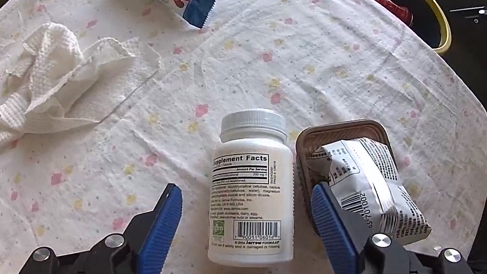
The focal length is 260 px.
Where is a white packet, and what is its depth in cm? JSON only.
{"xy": [370, 181], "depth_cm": 12.4}
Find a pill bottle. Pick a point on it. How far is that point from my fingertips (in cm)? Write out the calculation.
Where the fingertips would meet: at (243, 194), depth ≈ 13.1 cm
Pill bottle: at (252, 186), depth ≈ 12.4 cm
Ahead = object depth - fingertip depth = 12.4 - 13.1 = -0.7 cm
Right of the fingertips ≈ 0.5 cm
Down from the fingertips ≈ -0.6 cm
Distance = sqrt(ahead^2 + right^2 + down^2) = sqrt((-0.7)^2 + 0.5^2 + (-0.6)^2) = 1.0 cm
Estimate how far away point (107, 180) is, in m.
0.158
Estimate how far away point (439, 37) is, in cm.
34.9
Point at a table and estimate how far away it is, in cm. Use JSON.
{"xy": [289, 49], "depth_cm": 21.3}
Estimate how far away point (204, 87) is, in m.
0.191
